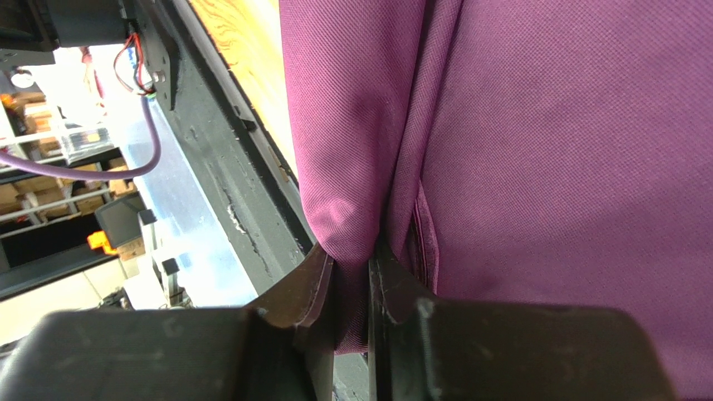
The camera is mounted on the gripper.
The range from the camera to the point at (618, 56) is 0.071m.
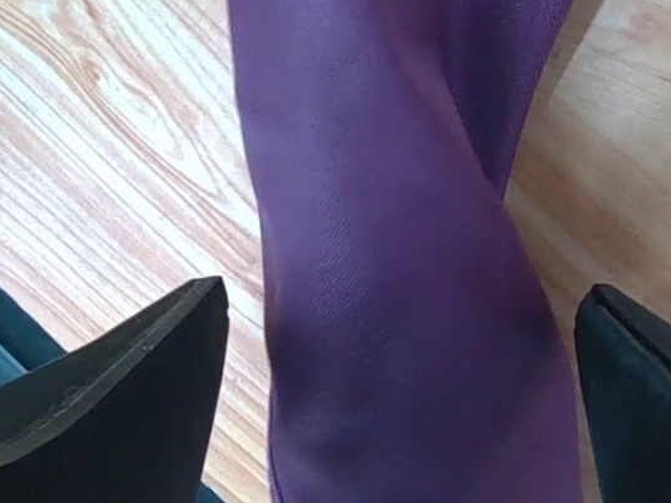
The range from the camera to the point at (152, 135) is 0.197m.
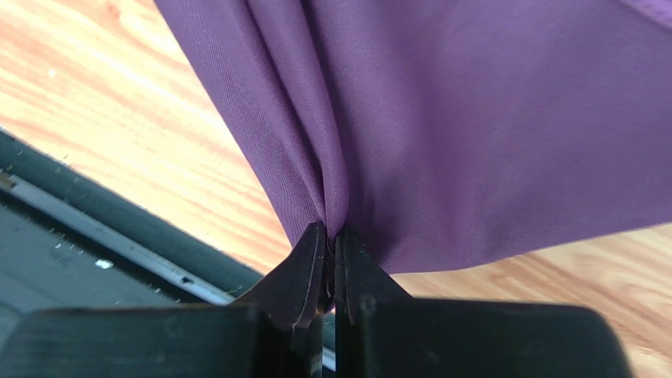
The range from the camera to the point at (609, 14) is 0.117m.
